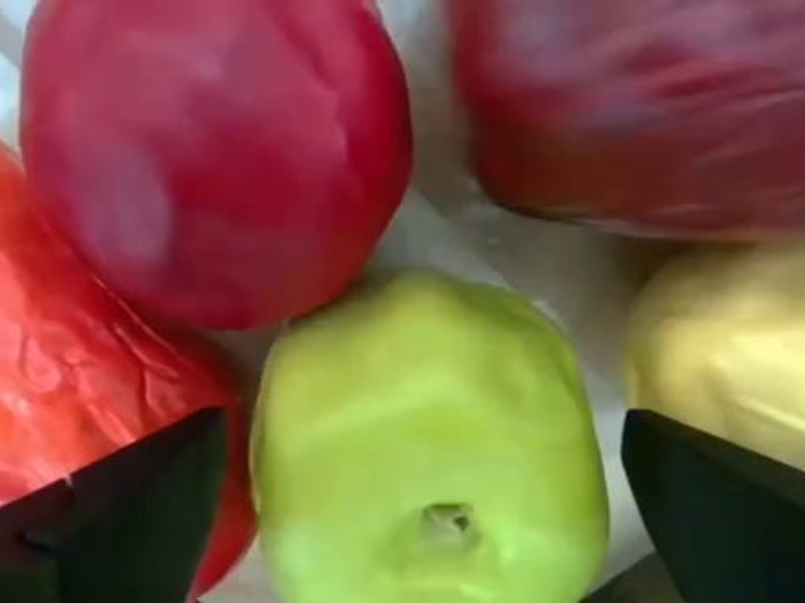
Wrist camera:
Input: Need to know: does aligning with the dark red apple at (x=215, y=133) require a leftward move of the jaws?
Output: yes
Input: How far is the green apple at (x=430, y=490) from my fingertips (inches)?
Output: 0.7 inches
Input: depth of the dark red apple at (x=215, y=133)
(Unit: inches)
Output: 3.3 inches
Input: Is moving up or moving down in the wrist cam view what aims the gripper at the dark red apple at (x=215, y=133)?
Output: up
